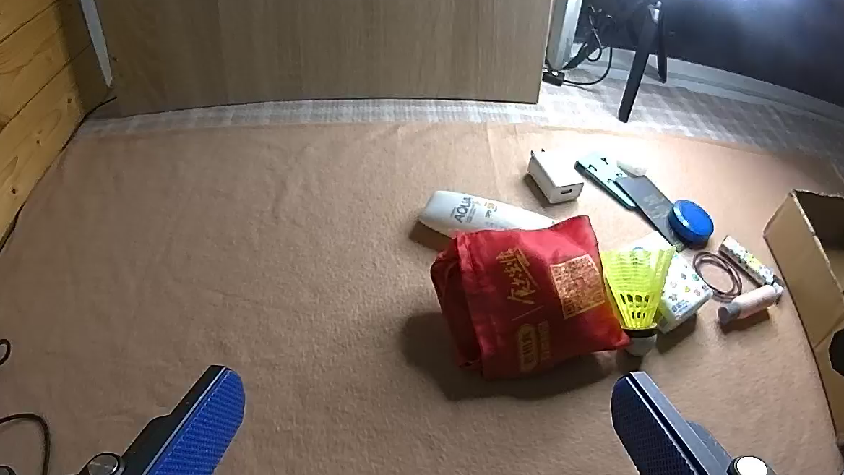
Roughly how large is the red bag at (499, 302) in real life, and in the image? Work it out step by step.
True size ~ 11.5 cm
Edges: (443, 318), (603, 273)
Size in pixels = sqrt((603 - 443)**2 + (318 - 273)**2) = 166 px
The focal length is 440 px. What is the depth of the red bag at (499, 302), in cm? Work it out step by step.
Distance = focal length * true size / size in pixels = 440 * 11.5 / 166 = 30.5 cm
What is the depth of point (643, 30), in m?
0.487
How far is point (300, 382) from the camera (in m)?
0.285
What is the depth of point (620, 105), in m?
0.555
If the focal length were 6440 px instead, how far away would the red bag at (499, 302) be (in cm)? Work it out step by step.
Distance = focal length * true size / size in pixels = 6440 * 11.5 / 166 = 446.1 cm
